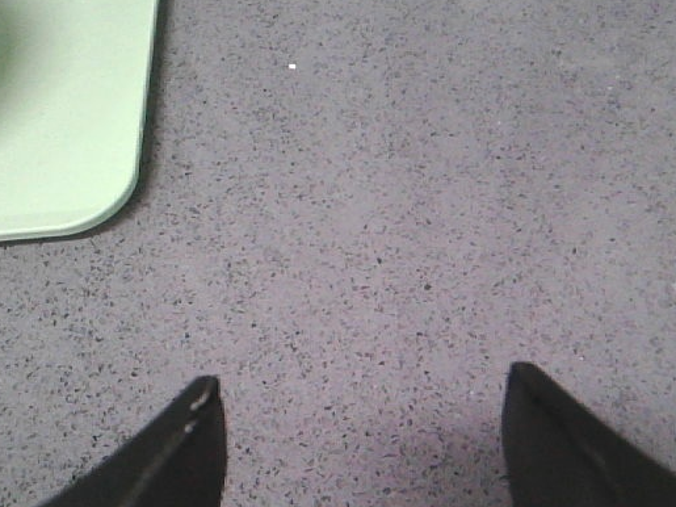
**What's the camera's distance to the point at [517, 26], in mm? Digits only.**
388

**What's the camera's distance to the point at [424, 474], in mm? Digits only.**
259

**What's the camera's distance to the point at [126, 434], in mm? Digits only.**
276

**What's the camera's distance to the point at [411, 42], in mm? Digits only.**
387

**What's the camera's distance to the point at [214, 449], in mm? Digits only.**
103

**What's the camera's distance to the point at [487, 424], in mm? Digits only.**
267

